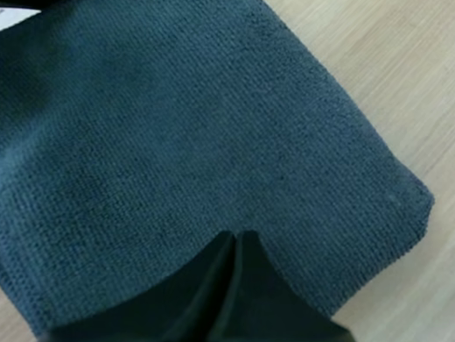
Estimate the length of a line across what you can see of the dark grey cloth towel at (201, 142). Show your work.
True size ≈ 14.8 cm
Edge pixels: (12, 301), (309, 52)
Size in pixels = √((309 − 12)² + (301 − 52)²) = 388 px
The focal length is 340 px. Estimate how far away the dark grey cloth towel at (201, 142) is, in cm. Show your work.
Depth = focal length × true size ÷ size in pixels = 340 × 14.8 ÷ 388 = 13.0 cm
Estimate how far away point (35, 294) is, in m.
0.122
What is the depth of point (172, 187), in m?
0.135
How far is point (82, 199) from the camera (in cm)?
13.2
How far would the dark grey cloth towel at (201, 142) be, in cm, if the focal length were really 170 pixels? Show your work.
Depth = focal length × true size ÷ size in pixels = 170 × 14.8 ÷ 388 = 6.5 cm
